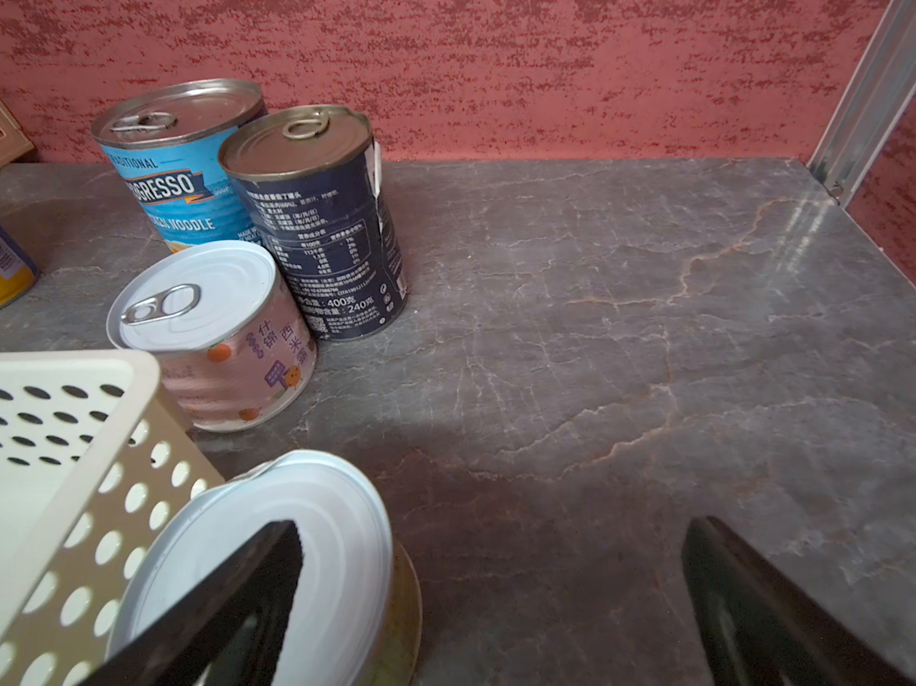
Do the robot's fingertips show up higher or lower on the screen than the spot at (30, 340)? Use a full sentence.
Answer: In the image, the robot's fingertips appear lower than the spot at (30, 340).
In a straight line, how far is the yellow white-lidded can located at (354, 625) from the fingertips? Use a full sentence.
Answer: The distance separating the yellow white-lidded can located at (354, 625) from the fingertips is 49 mm.
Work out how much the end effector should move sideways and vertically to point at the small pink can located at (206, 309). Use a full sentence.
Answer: To line the gripper up with the small pink can located at (206, 309), it should move 133 mm to the left and 0 mm up.
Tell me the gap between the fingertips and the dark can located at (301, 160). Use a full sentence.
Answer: Measured at the fingertips, my distance to the dark can located at (301, 160) is 174 mm.
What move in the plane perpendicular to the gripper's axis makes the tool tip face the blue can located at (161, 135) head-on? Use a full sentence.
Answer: To face the blue can located at (161, 135) head-on, the hand should translate 168 mm to the left and 67 mm up.
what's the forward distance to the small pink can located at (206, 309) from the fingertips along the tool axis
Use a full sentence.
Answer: Measured along the approach axis, the fingertips are short of the small pink can located at (206, 309) by 112 mm.
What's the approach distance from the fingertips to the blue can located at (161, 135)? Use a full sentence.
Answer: Ignoring sideways offset, the blue can located at (161, 135) is ahead of the fingertips along the gripper's axis by 164 mm.
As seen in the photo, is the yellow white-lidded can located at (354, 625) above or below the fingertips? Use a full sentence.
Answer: In the photo, the yellow white-lidded can located at (354, 625) is below the fingertips.
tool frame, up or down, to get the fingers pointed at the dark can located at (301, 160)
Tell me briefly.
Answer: It's up.
